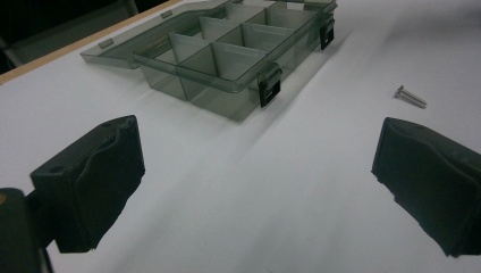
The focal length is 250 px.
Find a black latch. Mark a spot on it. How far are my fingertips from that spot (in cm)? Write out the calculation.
Where the fingertips would meet: pixel (251, 125), depth ~ 10.8 cm
Black latch: pixel (268, 77), depth ~ 20.0 cm
Ahead = object depth - fingertip depth = 20.0 - 10.8 = 9.2 cm
Right of the fingertips ~ 1.8 cm
Down from the fingertips ~ -4.3 cm
Straight-line distance = sqrt(ahead**2 + right**2 + down**2) = sqrt(9.2**2 + 1.8**2 + (-4.3)**2) = 10.3 cm
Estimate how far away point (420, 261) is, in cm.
12.1
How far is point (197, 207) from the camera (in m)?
0.157
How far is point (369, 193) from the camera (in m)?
0.150
